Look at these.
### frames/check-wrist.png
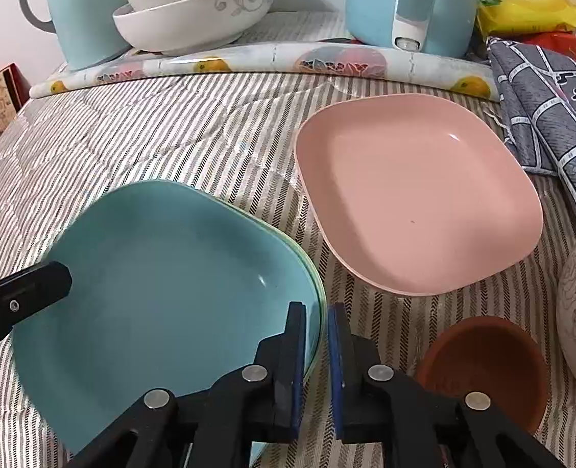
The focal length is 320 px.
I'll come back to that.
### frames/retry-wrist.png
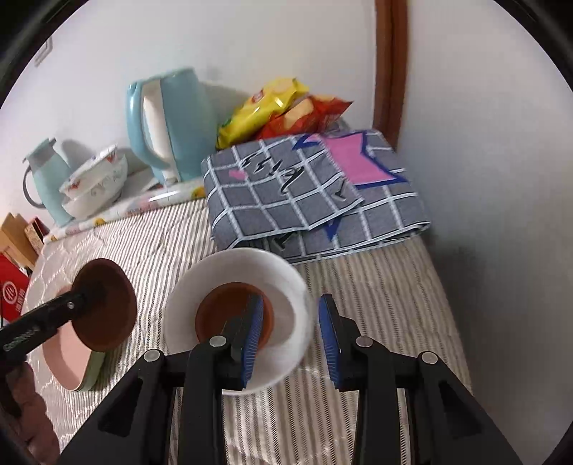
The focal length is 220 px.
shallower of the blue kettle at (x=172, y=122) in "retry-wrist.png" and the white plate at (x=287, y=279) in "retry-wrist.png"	the white plate
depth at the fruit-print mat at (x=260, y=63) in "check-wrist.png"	259 mm
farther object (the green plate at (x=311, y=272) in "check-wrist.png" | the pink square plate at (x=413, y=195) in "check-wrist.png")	the pink square plate
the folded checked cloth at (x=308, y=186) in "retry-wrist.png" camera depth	270 mm
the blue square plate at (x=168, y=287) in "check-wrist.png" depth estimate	160 mm
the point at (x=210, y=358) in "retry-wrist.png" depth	66 mm
